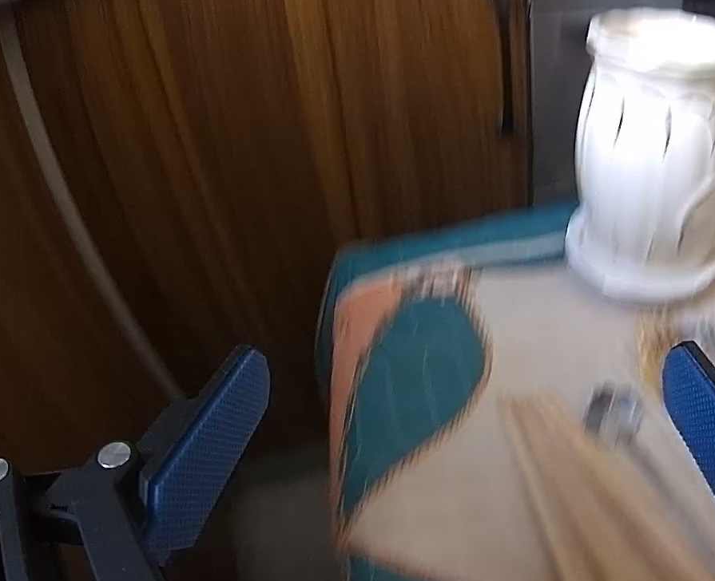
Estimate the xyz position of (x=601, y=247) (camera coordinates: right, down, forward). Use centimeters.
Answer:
(13.6, -2.2, 25.1)

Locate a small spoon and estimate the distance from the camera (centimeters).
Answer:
(616, 407), 21.1 centimeters

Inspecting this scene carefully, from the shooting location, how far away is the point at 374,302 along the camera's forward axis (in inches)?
11.95

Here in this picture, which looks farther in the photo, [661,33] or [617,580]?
[661,33]

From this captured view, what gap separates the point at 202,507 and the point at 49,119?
0.43m

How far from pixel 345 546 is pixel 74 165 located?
40.0 centimetres

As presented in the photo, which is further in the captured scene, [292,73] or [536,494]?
[292,73]

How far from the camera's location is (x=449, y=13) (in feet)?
1.22

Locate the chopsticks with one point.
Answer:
[596,515]

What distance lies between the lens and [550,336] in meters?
0.25

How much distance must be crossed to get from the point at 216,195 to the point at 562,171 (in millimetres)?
365

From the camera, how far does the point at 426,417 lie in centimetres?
23.3

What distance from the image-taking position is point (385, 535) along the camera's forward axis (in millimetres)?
192

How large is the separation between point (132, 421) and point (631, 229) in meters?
0.48

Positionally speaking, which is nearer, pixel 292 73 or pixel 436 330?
pixel 436 330

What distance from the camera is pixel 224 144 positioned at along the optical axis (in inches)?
16.48

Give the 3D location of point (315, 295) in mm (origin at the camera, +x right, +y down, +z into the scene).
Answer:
(-46, 6, 538)

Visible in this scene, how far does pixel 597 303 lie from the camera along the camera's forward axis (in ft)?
0.86

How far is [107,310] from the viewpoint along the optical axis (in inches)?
18.72
